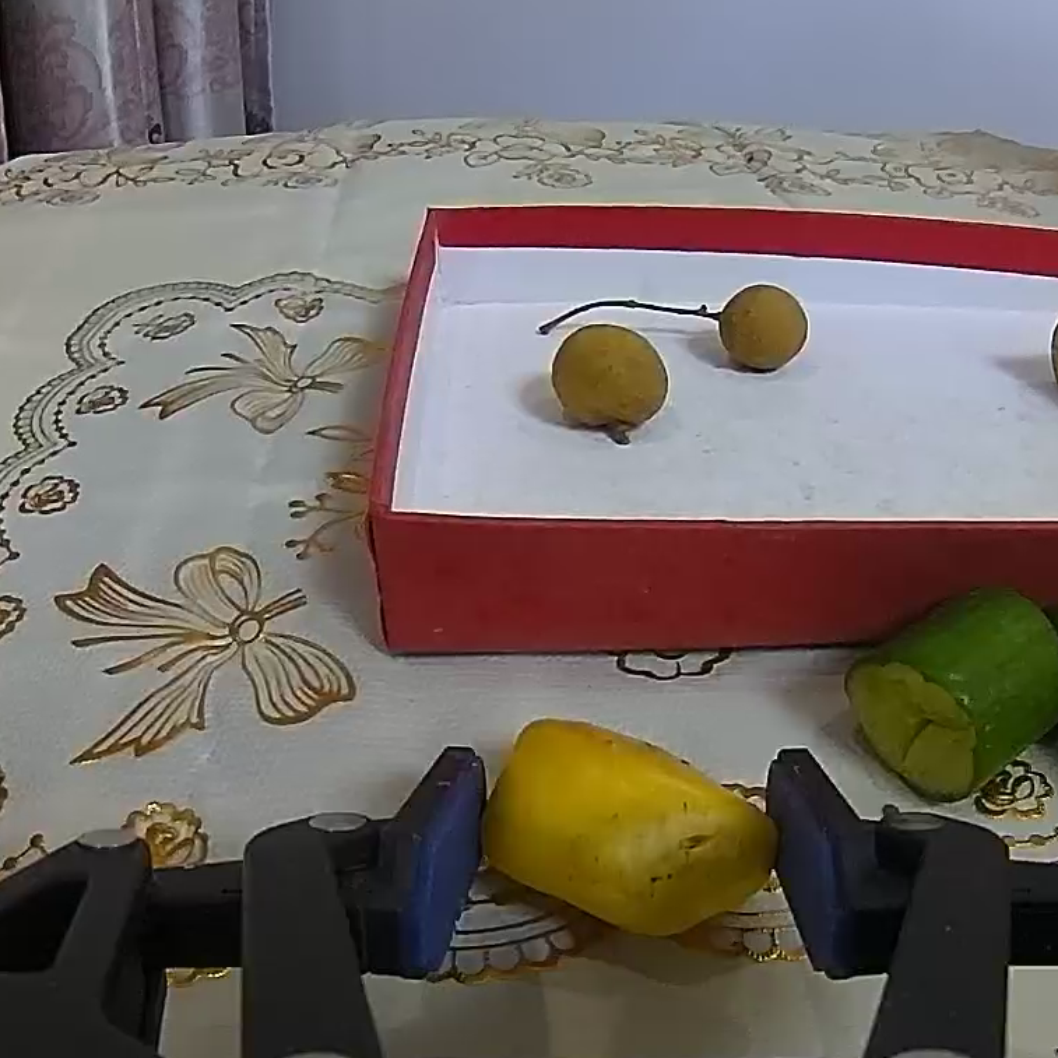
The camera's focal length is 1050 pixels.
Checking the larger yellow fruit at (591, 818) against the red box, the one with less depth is the larger yellow fruit.
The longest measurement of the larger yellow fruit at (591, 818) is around 0.04 m.
